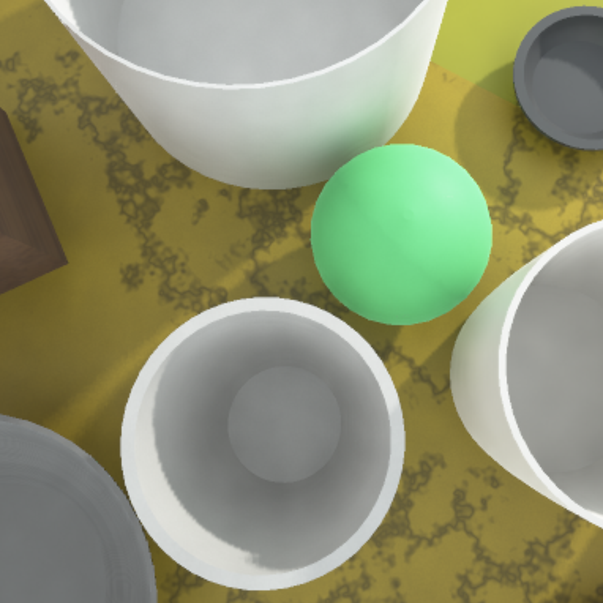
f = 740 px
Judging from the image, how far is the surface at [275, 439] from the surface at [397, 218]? approx. 4.1 inches
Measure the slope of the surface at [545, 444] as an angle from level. approx. 0°
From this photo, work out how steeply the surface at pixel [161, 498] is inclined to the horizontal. approx. 84°
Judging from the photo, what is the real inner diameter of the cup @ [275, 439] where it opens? approx. 2.8 inches
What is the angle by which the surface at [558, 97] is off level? approx. 0°
